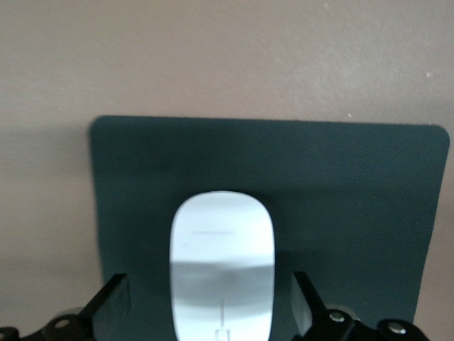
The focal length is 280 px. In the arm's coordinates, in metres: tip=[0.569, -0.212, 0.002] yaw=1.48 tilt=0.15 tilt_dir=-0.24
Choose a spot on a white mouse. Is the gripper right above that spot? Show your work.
White mouse: at (221, 241)
Where the gripper would land: (211, 277)
Error right in the image ≈ 0.008 m
Error up in the image ≈ 0.027 m
Image right, in the arm's axes = (cos(yaw), sin(yaw)) = (cos(1.48), sin(1.48)) = (0.091, 0.996)
Image up, in the arm's axes = (-sin(yaw), cos(yaw)) = (-0.996, 0.091)
Move = error right × image right + error up × image up = 0.008 × (0.091, 0.996) + 0.027 × (-0.996, 0.091) = (-0.026, 0.010) m
New position = tip + move = (0.569, -0.212) + (-0.026, 0.010) = (0.543, -0.202) m
Length of the move = √((-0.026)² + 0.010²) = 0.028 m
Lined up (within 0.02 m)? 0.028 ≥ 0.02, so no
